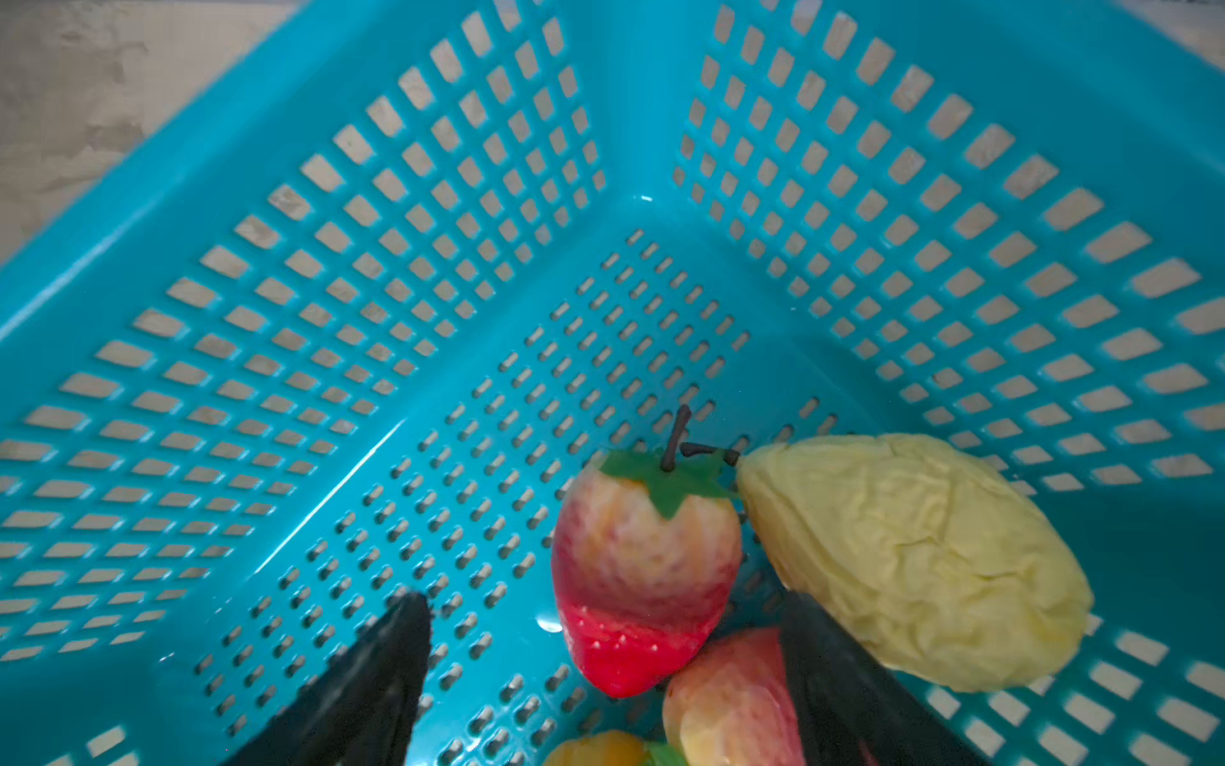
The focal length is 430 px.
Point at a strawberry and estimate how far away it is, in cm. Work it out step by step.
Position in the image: (642, 570)
Endpoints: (601, 691), (671, 471)
Span in the image = sqrt((671 - 601)^2 + (691 - 471)^2) = 231 px
Real span ≈ 6.9 cm
Distance = focal length * real span / span in the image = 430 * 6.9 / 231 = 12.8 cm
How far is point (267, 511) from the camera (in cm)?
16.9
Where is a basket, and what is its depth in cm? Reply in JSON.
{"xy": [332, 266], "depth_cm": 12.5}
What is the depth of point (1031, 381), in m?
0.119
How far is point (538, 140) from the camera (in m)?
0.146
